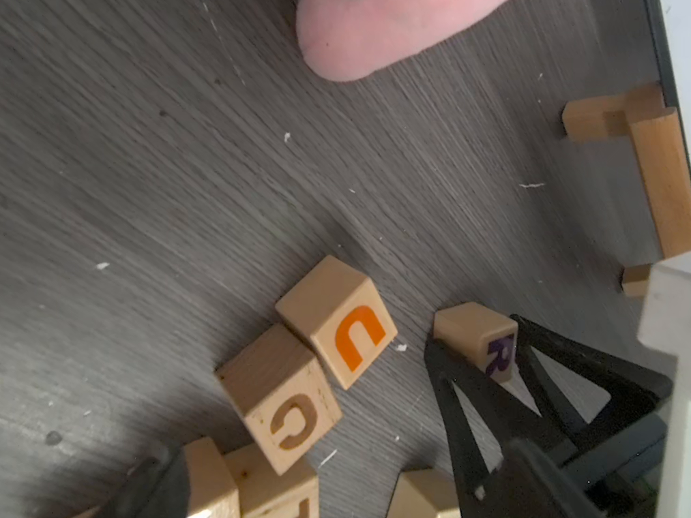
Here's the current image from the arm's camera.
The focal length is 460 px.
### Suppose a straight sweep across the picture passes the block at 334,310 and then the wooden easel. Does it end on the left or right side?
right

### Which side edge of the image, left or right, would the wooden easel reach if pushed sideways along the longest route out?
left

